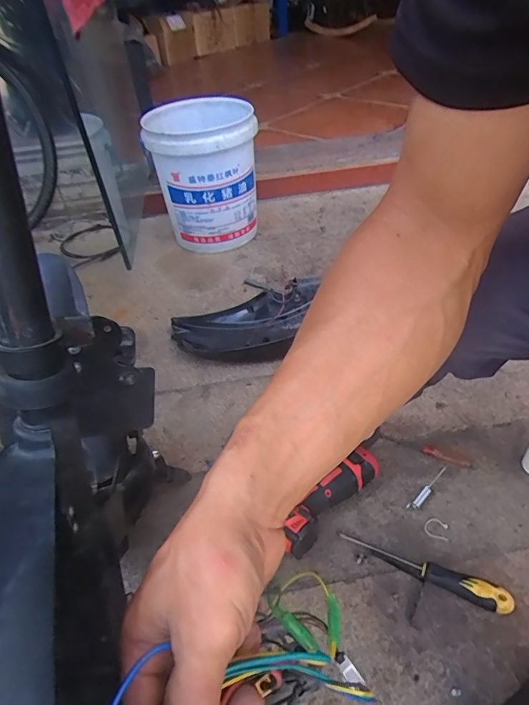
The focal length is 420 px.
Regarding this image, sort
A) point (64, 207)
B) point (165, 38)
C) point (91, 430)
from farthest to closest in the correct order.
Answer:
point (165, 38)
point (64, 207)
point (91, 430)

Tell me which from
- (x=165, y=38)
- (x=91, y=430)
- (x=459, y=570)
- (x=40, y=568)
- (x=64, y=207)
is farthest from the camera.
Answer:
(x=165, y=38)

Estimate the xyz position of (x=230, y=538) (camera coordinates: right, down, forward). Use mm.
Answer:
(-16, 89, 204)

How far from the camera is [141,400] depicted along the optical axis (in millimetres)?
390

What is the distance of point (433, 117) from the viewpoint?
0.691ft

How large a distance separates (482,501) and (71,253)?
3.769ft

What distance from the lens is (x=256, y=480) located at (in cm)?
22.4

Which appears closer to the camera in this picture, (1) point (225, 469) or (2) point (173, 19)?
(1) point (225, 469)

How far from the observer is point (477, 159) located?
0.21 metres

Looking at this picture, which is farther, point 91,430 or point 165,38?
point 165,38

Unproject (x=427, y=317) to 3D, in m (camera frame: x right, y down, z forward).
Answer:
(0.097, -0.021, 0.252)

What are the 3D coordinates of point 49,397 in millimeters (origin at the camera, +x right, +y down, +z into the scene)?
(-129, 27, 254)

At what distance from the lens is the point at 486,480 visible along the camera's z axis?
2.212 ft

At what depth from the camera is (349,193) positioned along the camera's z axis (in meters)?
1.40

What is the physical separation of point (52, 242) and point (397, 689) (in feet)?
4.36

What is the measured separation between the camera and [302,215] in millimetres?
1326

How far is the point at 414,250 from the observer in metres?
0.26

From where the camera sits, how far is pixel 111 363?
1.197 ft

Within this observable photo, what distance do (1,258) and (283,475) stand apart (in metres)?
0.19

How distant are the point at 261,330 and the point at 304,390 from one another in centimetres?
71.1

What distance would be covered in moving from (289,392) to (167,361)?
69.5 cm

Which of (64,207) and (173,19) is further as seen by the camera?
(173,19)

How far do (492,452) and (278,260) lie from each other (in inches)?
27.57
